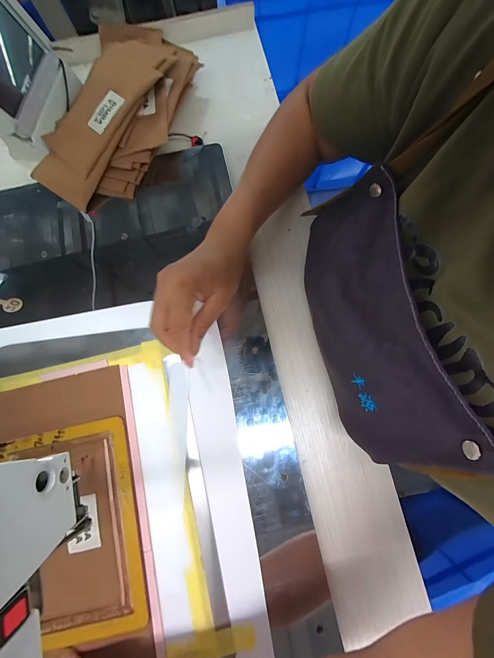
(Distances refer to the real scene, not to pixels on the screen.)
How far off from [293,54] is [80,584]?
1122mm

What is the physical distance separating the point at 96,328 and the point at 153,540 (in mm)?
274

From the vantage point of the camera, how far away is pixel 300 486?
0.289 metres

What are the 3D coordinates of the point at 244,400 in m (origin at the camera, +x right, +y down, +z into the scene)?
(-0.003, 0.093, 0.309)

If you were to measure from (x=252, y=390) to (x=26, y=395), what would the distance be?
0.312 metres

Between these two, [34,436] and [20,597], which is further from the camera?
[34,436]

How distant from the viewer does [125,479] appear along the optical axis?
288mm

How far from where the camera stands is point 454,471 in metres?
0.169

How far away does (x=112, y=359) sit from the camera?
0.316 m

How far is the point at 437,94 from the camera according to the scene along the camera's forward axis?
0.162m

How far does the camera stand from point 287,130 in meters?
0.266

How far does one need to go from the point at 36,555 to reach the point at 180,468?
0.443 ft

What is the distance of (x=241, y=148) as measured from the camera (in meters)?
0.386

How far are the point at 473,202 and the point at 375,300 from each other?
0.281 feet

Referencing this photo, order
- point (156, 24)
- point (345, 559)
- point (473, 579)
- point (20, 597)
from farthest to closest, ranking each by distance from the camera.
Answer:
point (156, 24), point (473, 579), point (345, 559), point (20, 597)

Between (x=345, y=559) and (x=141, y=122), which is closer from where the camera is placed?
(x=345, y=559)

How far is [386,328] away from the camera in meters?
0.199

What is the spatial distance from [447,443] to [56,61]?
2.295 feet

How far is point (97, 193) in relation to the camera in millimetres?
357

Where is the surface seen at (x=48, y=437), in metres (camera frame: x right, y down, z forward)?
(-0.250, 0.136, 0.297)

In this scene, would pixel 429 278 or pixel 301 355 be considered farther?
pixel 301 355

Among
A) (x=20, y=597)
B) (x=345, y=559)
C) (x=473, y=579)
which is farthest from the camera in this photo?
(x=473, y=579)

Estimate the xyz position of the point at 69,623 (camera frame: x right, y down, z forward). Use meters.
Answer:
(-0.199, 0.331, 0.264)
